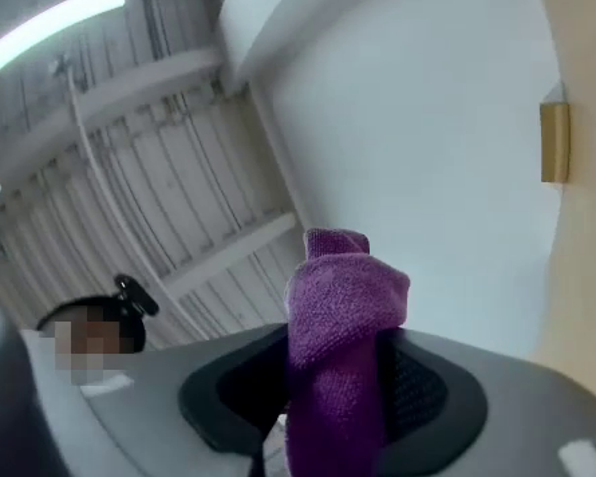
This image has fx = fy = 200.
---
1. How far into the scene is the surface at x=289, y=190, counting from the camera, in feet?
5.9 feet
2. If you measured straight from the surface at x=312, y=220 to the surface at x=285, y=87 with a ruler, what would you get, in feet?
3.9 feet
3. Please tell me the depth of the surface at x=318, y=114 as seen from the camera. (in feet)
3.8 feet
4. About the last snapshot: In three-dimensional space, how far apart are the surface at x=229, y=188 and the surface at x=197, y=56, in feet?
3.8 feet
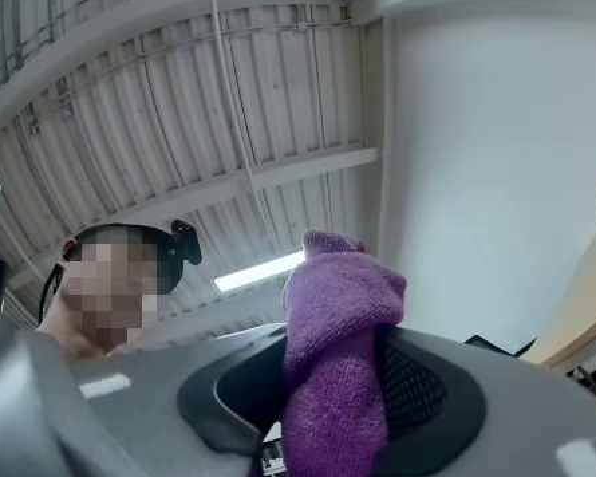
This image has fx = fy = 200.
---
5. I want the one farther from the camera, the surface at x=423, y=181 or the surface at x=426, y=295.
The surface at x=426, y=295
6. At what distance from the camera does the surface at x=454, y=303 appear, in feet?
5.3 feet
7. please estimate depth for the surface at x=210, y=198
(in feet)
5.7 feet
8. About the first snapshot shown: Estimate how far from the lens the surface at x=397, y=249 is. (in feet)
4.1 feet
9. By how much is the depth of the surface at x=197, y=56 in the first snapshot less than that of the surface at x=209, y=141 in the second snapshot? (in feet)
1.6 feet
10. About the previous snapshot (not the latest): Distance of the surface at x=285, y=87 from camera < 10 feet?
Yes
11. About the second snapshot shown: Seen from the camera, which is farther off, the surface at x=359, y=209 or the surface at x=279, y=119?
The surface at x=359, y=209
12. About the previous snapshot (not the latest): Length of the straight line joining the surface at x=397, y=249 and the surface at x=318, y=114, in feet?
3.4 feet
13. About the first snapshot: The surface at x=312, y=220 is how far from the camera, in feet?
6.5 feet
